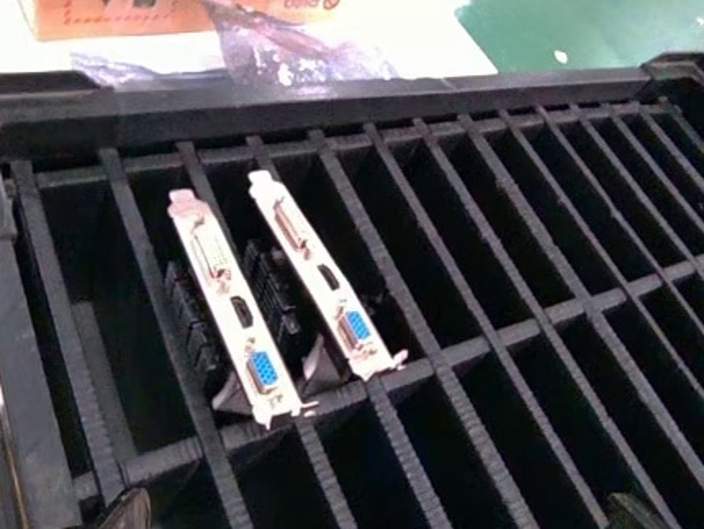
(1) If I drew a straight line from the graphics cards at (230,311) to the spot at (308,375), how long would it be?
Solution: 1.9 inches
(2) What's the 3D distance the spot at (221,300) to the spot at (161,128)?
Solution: 4.1 inches
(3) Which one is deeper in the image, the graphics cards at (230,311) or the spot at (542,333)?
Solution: the spot at (542,333)
